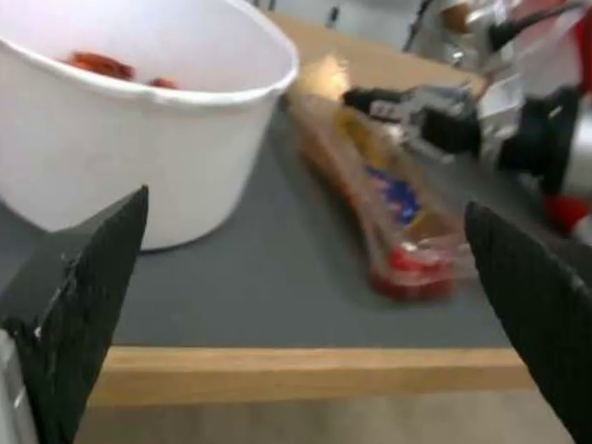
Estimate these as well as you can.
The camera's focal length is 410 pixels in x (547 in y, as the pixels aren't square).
**Question:** How far is the surface at x=367, y=177 away from the surface at x=29, y=287?
**Answer:** 28.7cm.

**Question:** Can you tell how far the surface at x=29, y=287 is from the camera?
**Answer:** 8.0cm.

**Question:** Looking at this photo, what's the depth of the surface at x=196, y=10?
**Answer:** 36.0cm.

**Question:** Let me know the depth of the surface at x=367, y=177.
**Answer:** 34.1cm.

**Question:** Camera distance of the surface at x=333, y=138?
**Answer:** 37.7cm.

**Question:** camera to the surface at x=157, y=139 distance pls
**Answer:** 21.8cm.

**Question:** Does the gap between the lens and the surface at x=483, y=136 exceed 40cm?
**Answer:** No.

